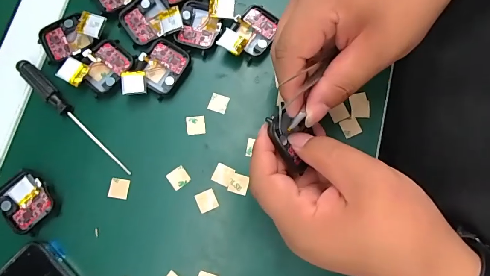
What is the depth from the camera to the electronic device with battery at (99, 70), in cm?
27.7
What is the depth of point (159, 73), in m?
0.271
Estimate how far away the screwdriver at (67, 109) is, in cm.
27.4
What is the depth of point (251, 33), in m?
0.278
